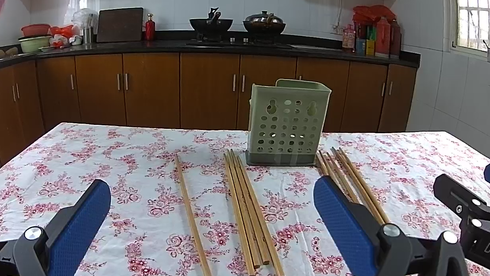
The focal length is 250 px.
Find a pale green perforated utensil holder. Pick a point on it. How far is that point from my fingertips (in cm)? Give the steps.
Where the fingertips would meet: pixel (212, 173), depth ≈ 13.1 cm
Pale green perforated utensil holder: pixel (287, 117), depth ≈ 38.5 cm
Forward = object depth - fingertip depth = 38.5 - 13.1 = 25.4 cm
Right of the fingertips ≈ 12.1 cm
Down from the fingertips ≈ -2.1 cm
Straight-line distance = sqrt(forward^2 + right^2 + down^2) = sqrt(25.4^2 + 12.1^2 + (-2.1)^2) = 28.2 cm
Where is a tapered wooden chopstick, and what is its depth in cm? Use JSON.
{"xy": [267, 236], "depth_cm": 24.8}
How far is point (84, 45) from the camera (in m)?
1.77
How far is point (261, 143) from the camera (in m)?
0.41
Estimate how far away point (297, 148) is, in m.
0.40
